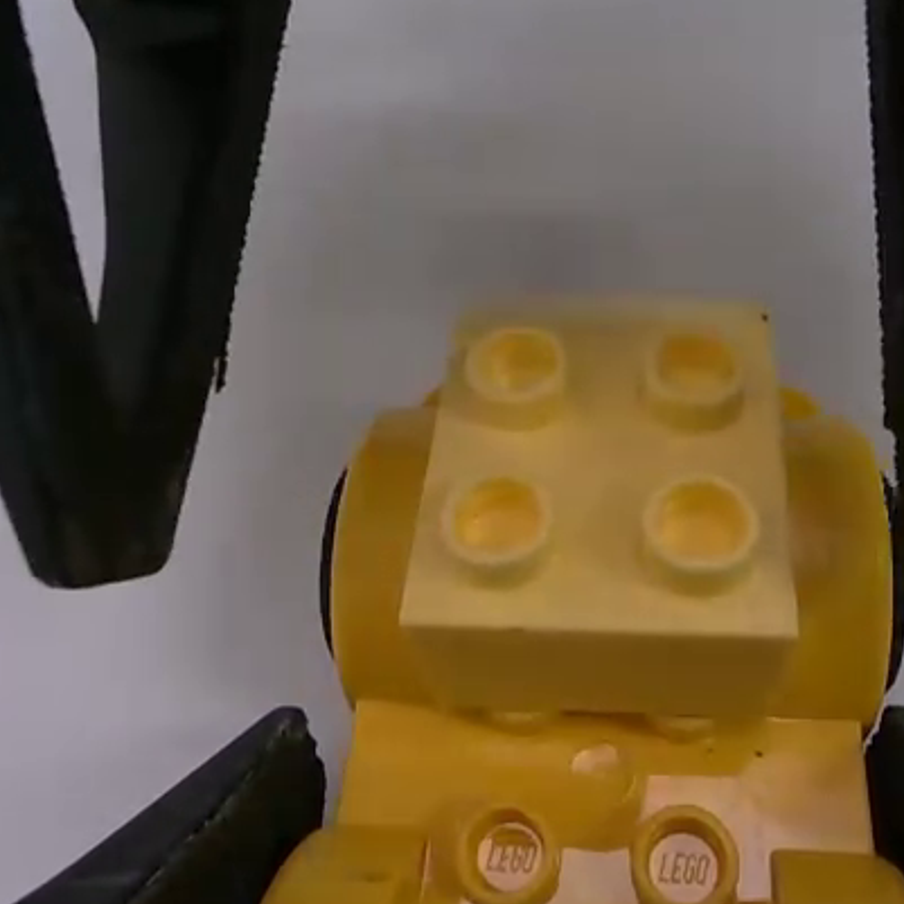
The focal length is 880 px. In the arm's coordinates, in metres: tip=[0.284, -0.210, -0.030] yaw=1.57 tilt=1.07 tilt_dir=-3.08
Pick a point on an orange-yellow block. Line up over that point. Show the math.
Orange-yellow block: pixel (391, 774)
Spot straight below the gripper: (582, 760)
Gap right in the image ≈ -0.017 m
Gap up in the image ≈ -0.004 m
Image right, in the arm's axes = (cos(yaw), sin(yaw)) = (cos(1.57), sin(1.57)) = (0.001, 1.000)
Image up, in the arm's axes = (-sin(yaw), cos(yaw)) = (-1.000, 0.001)
Move = gap right × image right + gap up × image up = -0.017 × (0.001, 1.000) + (-0.004) × (-1.000, 0.001) = (0.004, -0.017) m
Target = tip + move = (0.284, -0.210) + (0.004, -0.017) = (0.288, -0.227) m
Length of the move = √(0.004² + (-0.017)²) = 0.017 m
Lined up already (within 0.02 m)? 0.017 < 0.02, so yes
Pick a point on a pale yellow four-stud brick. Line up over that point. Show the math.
Pale yellow four-stud brick: pixel (603, 436)
Spot straight below the gripper: (582, 760)
Gap right in the image ≈ 0.005 m
Gap up in the image ≈ 0.021 m
Image right, in the arm's axes = (cos(yaw), sin(yaw)) = (cos(1.57), sin(1.57)) = (0.001, 1.000)
Image up, in the arm's axes = (-sin(yaw), cos(yaw)) = (-1.000, 0.001)
Move = gap right × image right + gap up × image up = 0.005 × (0.001, 1.000) + 0.021 × (-1.000, 0.001) = (-0.021, 0.005) m
Target = tip + move = (0.284, -0.210) + (-0.021, 0.005) = (0.263, -0.205) m
Length of the move = √((-0.021)² + 0.005²) = 0.022 m
Lined up already (within 0.02 m)? 0.022 ≥ 0.02, so no
